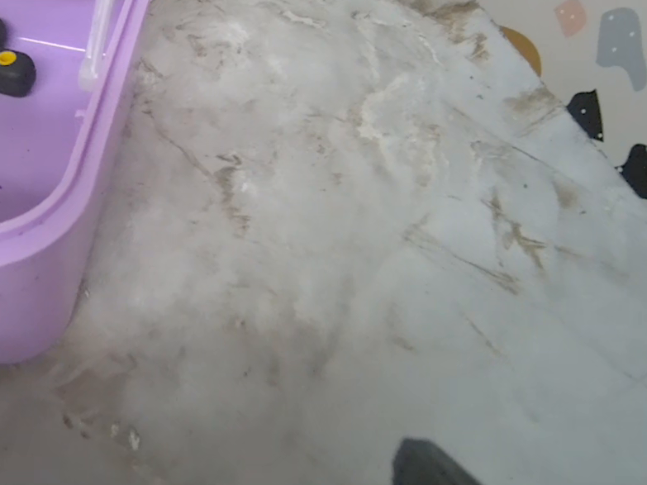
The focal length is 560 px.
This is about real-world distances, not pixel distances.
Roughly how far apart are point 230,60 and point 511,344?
15.1 centimetres

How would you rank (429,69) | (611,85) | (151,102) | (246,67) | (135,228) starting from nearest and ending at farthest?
(135,228)
(151,102)
(246,67)
(429,69)
(611,85)

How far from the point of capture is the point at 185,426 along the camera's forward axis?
6.60 inches

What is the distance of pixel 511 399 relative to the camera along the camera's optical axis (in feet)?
0.696

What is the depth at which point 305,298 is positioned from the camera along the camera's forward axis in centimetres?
20.5

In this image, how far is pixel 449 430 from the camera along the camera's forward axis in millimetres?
198

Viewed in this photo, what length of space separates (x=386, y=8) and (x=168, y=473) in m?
0.248

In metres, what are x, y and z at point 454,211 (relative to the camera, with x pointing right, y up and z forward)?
(0.047, 0.013, 0.249)

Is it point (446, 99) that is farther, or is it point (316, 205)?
point (446, 99)

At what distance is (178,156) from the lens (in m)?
0.218

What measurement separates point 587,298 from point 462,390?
0.218 ft

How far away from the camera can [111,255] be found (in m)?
0.186

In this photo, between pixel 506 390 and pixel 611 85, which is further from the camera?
pixel 611 85

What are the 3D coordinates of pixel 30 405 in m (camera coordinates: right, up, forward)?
(-0.084, -0.046, 0.153)

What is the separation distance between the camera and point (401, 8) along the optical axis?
31.9cm

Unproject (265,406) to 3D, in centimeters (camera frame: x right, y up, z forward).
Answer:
(-1.9, -4.6, 18.1)

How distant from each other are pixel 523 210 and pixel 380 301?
80 mm

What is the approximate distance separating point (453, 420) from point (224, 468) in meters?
0.073

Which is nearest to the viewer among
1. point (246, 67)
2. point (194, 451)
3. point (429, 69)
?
point (194, 451)

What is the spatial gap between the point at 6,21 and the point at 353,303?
185 millimetres

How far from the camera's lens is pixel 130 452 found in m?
0.158

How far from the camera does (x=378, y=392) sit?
0.197 metres

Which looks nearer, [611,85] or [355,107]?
[355,107]
